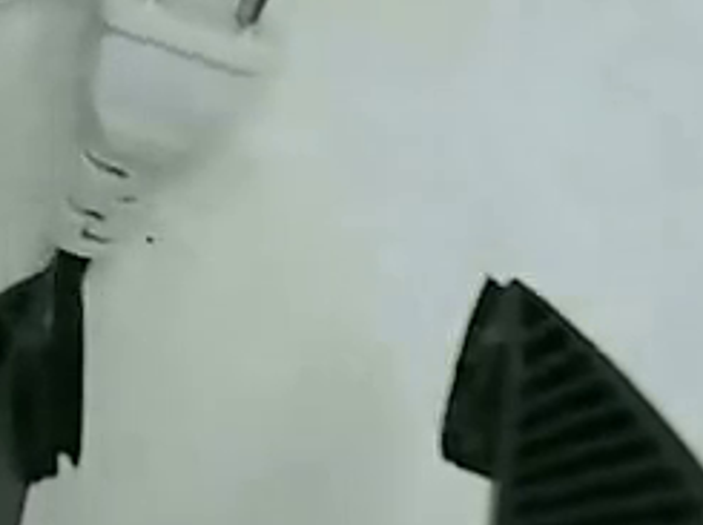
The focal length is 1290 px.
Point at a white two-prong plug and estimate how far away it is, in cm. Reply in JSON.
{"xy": [187, 50], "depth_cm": 16.7}
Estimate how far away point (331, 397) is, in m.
0.18
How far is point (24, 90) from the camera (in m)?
0.17
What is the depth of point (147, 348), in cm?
18.2
